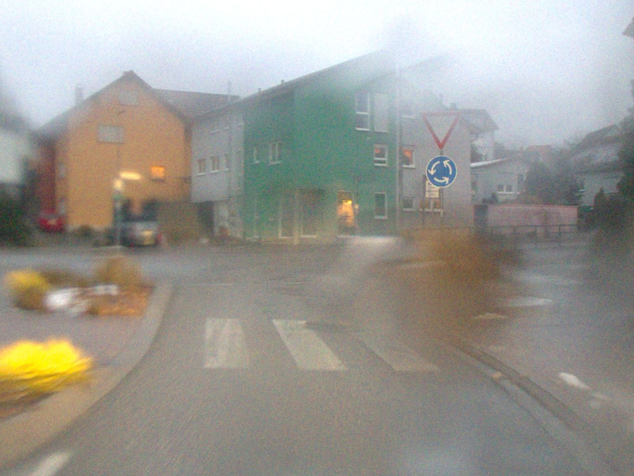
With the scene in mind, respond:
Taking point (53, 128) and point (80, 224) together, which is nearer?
point (80, 224)

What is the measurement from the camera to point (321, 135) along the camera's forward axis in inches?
1729

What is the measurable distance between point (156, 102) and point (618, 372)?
54.2 metres

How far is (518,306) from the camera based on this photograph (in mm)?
12838

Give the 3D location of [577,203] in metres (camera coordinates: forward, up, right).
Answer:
(58.31, 2.38, 18.62)

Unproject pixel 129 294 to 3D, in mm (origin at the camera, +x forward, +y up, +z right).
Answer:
(13075, -890, -3073)

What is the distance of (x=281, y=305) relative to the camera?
1434cm

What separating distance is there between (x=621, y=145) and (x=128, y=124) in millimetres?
44685

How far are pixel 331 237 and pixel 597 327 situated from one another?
1319 inches

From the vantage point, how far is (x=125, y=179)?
1494 inches

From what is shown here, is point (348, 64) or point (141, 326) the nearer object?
point (141, 326)

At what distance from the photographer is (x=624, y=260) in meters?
20.3

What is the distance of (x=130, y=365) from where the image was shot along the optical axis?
7.87 m

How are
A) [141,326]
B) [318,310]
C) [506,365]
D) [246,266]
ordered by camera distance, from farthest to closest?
[246,266], [318,310], [141,326], [506,365]

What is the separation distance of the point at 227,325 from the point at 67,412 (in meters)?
5.35

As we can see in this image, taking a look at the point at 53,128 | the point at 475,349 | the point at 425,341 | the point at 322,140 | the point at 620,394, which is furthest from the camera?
the point at 53,128

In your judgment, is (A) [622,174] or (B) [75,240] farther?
(B) [75,240]

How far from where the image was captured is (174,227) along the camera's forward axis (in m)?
45.7

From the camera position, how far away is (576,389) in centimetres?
746

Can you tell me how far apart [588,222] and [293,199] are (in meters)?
20.0

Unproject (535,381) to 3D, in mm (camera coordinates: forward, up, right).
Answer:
(7835, -1309, 2085)

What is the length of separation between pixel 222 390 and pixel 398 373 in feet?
6.57

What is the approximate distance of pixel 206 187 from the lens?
5382 cm
